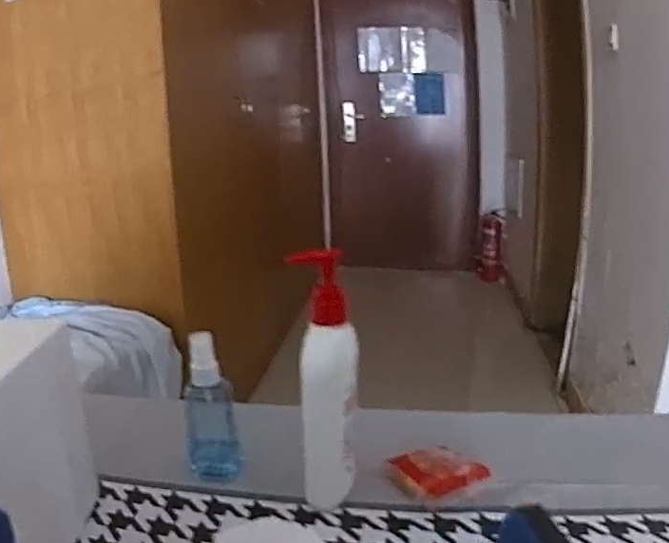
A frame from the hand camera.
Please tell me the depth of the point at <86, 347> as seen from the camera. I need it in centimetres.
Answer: 131.9 centimetres
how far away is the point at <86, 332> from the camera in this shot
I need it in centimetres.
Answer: 140.2 centimetres
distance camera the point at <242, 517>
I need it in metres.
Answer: 0.420 metres
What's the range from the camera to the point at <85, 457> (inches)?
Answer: 16.2 inches
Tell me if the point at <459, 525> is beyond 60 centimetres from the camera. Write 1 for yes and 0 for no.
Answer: 0
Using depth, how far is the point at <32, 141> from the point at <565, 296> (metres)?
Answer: 2.457 metres
